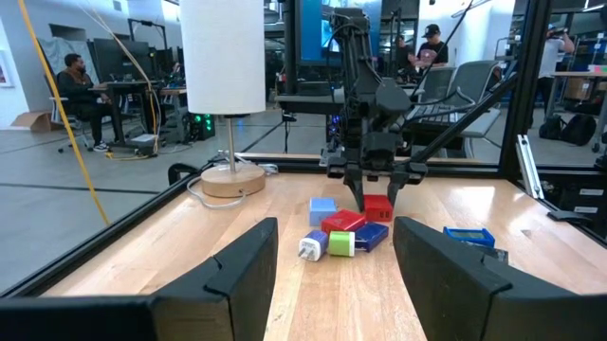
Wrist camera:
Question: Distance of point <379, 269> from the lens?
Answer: Approximately 39.7 centimeters.

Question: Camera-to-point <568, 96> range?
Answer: Estimated at 452.3 centimeters.

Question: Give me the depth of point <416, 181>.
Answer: I'd say 59.3 centimeters.

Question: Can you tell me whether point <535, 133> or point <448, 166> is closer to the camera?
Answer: Point <448, 166> is nearer the lens.

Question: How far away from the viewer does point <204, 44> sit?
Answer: Looks like 54.2 centimeters.

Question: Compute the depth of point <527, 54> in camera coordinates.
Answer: It's about 62.4 centimeters away.

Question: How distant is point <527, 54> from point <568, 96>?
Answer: That's roughly 528.8 centimeters.

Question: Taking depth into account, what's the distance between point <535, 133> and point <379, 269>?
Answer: Roughly 557.2 centimeters in a straight line.

